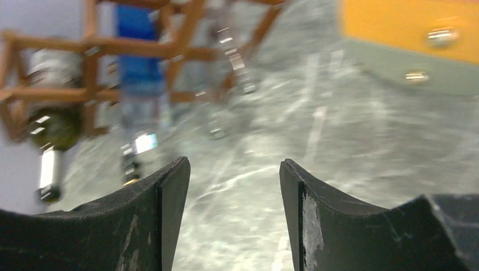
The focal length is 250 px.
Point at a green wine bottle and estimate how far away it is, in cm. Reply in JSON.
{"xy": [53, 121], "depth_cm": 36.7}
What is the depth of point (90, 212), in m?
0.071
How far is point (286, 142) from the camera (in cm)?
41.4
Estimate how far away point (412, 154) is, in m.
0.348
